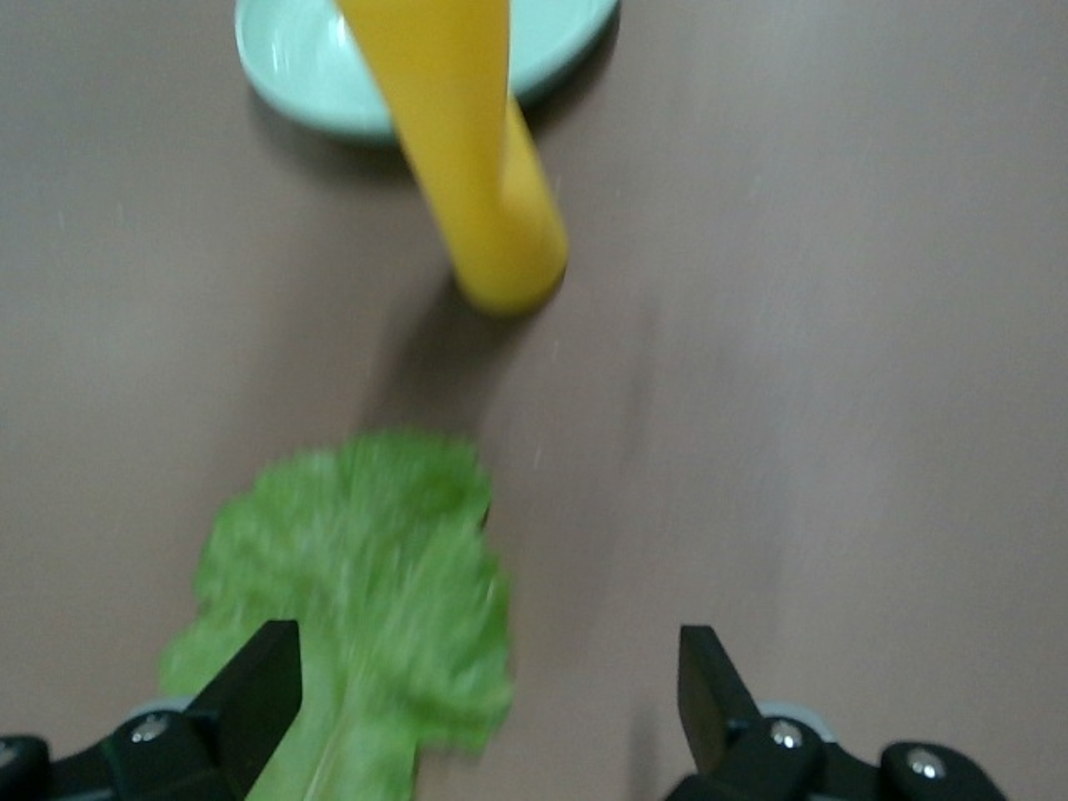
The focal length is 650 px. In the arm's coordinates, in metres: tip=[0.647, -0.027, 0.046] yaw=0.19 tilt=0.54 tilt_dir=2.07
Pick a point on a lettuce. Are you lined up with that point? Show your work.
Lettuce: pixel (354, 541)
Going straight down, the gripper lands at: (531, 645)
Gap right in the picture: about -0.060 m
Gap up in the picture: about 0.034 m
Picture right, in the arm's axes = (cos(yaw), sin(yaw)) = (cos(0.19), sin(0.19)) = (0.982, 0.189)
Picture up, in the arm's axes = (-sin(yaw), cos(yaw)) = (-0.189, 0.982)
Move = gap right * picture right + gap up * picture up = -0.060 * (0.982, 0.189) + 0.034 * (-0.189, 0.982) = (-0.065, 0.022) m
New position = tip + move = (0.647, -0.027) + (-0.065, 0.022) = (0.582, -0.005) m
Length of the move = sqrt((-0.065)^2 + 0.022^2) = 0.069 m
Lined up (within 0.02 m)? 0.069 >= 0.02, so no
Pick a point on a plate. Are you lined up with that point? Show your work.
Plate: pixel (302, 59)
Going straight down, the gripper lands at: (531, 645)
Gap right in the picture: about -0.115 m
Gap up in the picture: about 0.281 m
Picture right, in the arm's axes = (cos(yaw), sin(yaw)) = (cos(0.19), sin(0.19)) = (0.982, 0.189)
Picture up, in the arm's axes = (-sin(yaw), cos(yaw)) = (-0.189, 0.982)
Move = gap right * picture right + gap up * picture up = -0.115 * (0.982, 0.189) + 0.281 * (-0.189, 0.982) = (-0.166, 0.254) m
New position = tip + move = (0.647, -0.027) + (-0.166, 0.254) = (0.481, 0.227) m
Length of the move = sqrt((-0.166)^2 + 0.254^2) = 0.303 m
Lined up (within 0.02 m)? 0.303 >= 0.02, so no
